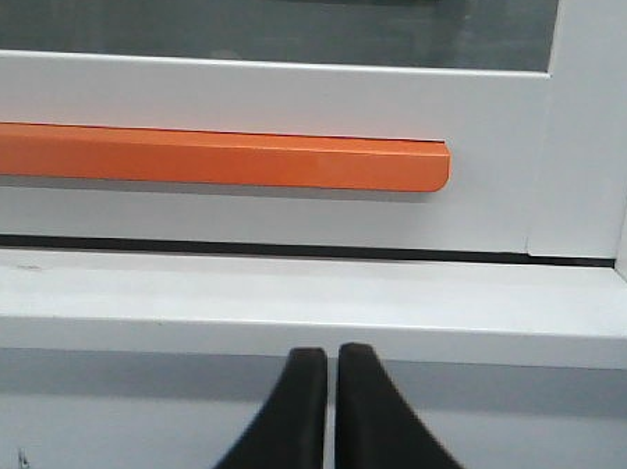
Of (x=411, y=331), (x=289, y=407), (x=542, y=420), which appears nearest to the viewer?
(x=289, y=407)

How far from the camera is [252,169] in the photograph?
0.354 m

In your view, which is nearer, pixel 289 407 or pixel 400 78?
pixel 289 407

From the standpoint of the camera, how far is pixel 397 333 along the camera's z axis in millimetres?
341

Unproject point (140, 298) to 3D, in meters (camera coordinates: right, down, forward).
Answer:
(-0.089, 0.033, 0.359)

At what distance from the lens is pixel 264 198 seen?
38.3cm

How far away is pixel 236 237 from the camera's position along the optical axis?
39.5cm

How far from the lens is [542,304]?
361 millimetres

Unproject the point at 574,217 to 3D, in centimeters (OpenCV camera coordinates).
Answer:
(14.7, -0.9, 38.6)

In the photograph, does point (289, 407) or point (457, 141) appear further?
point (457, 141)

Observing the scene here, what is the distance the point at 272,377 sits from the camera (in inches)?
14.40

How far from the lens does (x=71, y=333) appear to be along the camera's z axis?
0.350m

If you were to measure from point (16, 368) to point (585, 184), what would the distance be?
1.094ft

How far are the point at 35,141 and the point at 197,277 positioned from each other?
0.108 m

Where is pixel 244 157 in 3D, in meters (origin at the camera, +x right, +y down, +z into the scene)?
(-0.035, -0.039, 0.353)

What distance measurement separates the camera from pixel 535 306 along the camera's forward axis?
35.8 centimetres

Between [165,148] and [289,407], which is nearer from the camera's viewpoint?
[289,407]

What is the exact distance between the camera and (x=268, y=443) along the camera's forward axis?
0.281 feet

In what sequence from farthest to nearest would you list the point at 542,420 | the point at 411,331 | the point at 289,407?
1. the point at 542,420
2. the point at 411,331
3. the point at 289,407

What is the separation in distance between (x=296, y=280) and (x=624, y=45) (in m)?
0.209

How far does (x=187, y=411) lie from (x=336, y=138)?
0.175 meters

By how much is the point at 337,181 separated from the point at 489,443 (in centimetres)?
18.0

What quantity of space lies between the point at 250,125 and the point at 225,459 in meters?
0.302
